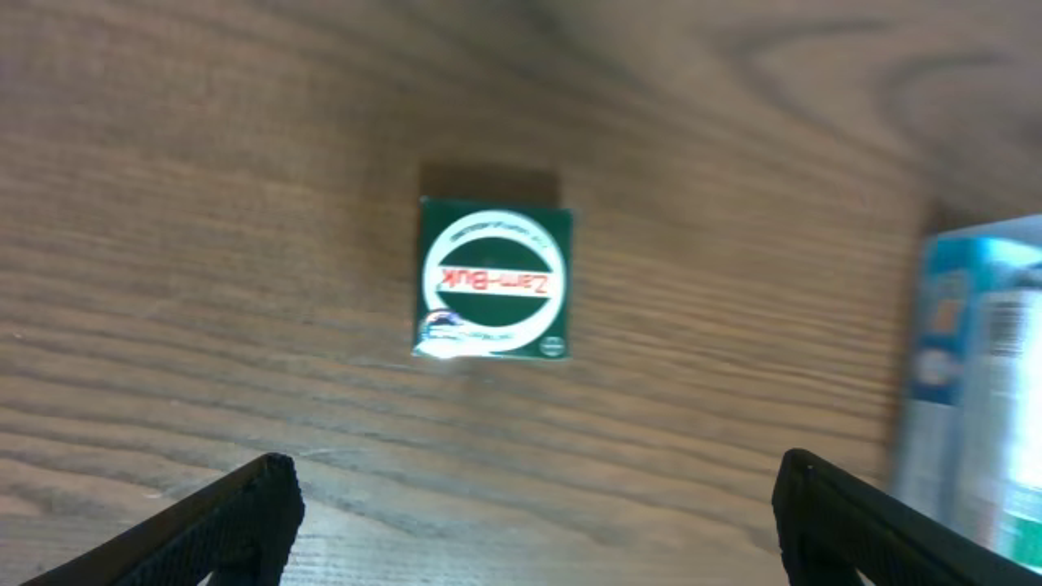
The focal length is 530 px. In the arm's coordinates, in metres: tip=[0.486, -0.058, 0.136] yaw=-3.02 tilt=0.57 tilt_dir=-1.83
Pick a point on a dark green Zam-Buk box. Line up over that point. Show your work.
Dark green Zam-Buk box: at (494, 295)
Where the gripper would land: (448, 391)
Offset right in the image ≈ 0.014 m
Offset up in the image ≈ 0.041 m
Image right, in the arm's axes = (cos(yaw), sin(yaw)) = (cos(-3.02), sin(-3.02)) = (-0.993, -0.121)
Image up, in the arm's axes = (-sin(yaw), cos(yaw)) = (0.121, -0.993)
Move = offset right * image right + offset up * image up = 0.014 * (-0.993, -0.121) + 0.041 * (0.121, -0.993) = (-0.009, -0.042) m
Target = tip + move = (0.486, -0.058) + (-0.009, -0.042) = (0.477, -0.100) m
Distance to move = sqrt((-0.009)^2 + (-0.042)^2) = 0.043 m
Lined up to begin with (within 0.02 m)? 0.043 >= 0.02, so no
